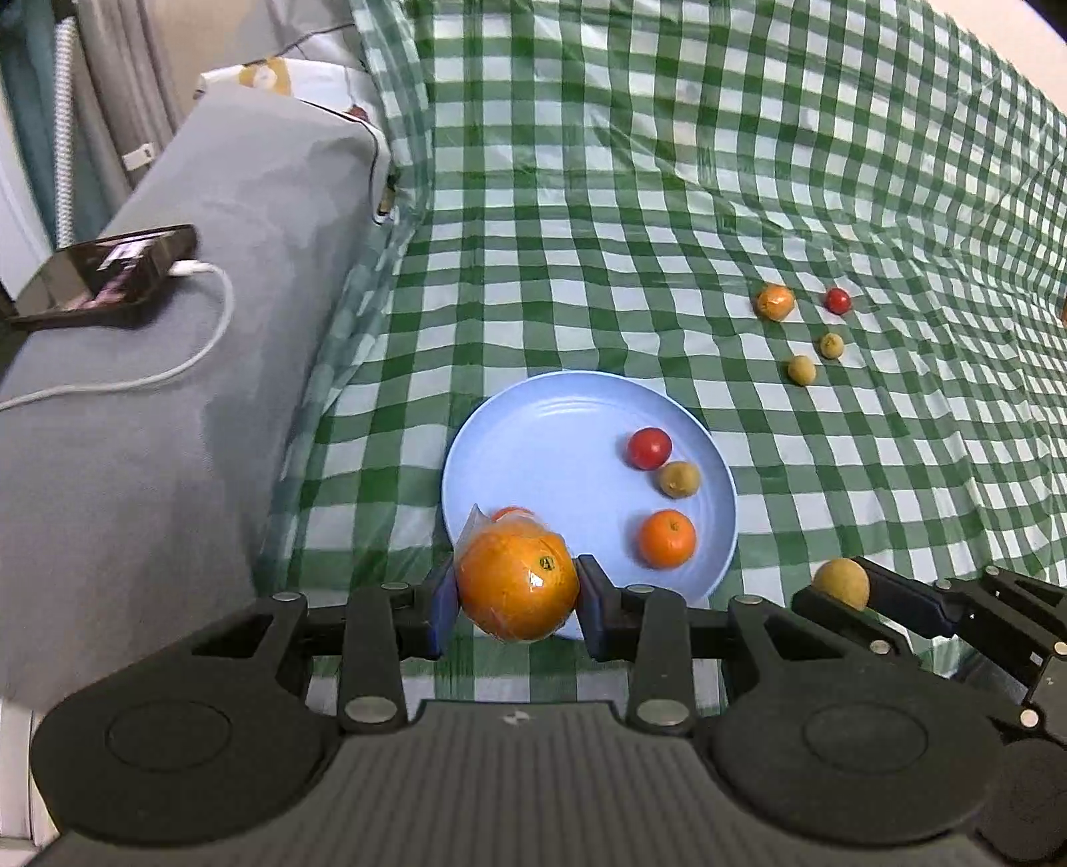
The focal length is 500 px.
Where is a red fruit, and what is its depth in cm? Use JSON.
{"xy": [649, 449], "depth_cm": 33.5}
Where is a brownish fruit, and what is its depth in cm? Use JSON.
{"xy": [679, 479], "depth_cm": 32.3}
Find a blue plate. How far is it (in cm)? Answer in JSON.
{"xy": [534, 434], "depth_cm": 35.2}
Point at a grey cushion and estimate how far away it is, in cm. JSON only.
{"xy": [167, 401], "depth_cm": 20.2}
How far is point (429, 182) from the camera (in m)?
0.503
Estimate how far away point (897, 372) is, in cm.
42.2
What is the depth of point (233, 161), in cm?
29.1
